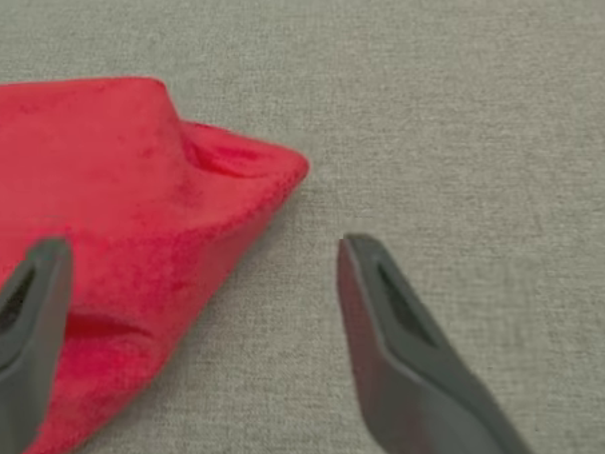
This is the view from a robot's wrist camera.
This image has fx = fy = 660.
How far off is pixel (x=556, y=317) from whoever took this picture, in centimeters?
20.6 cm.
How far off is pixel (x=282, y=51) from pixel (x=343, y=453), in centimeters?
17.9 cm.
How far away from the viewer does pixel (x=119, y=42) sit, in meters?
0.305 m.
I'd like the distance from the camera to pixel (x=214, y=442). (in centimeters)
18.1 cm.
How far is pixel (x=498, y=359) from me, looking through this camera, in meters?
0.196 m.
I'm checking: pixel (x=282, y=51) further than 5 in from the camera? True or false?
True.
